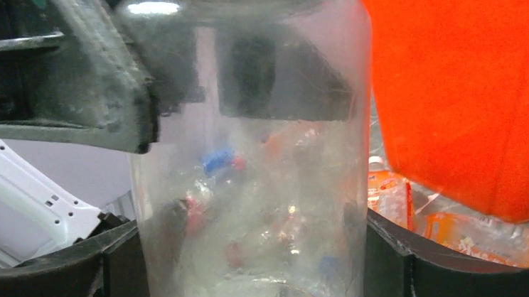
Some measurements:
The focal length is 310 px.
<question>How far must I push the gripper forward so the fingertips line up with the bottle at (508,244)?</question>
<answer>About 83 millimetres.</answer>
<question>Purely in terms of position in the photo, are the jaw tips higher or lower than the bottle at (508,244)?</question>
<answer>Higher.</answer>
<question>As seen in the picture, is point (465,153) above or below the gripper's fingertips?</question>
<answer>Above.</answer>
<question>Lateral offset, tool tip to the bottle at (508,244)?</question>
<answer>279 millimetres to the right.</answer>
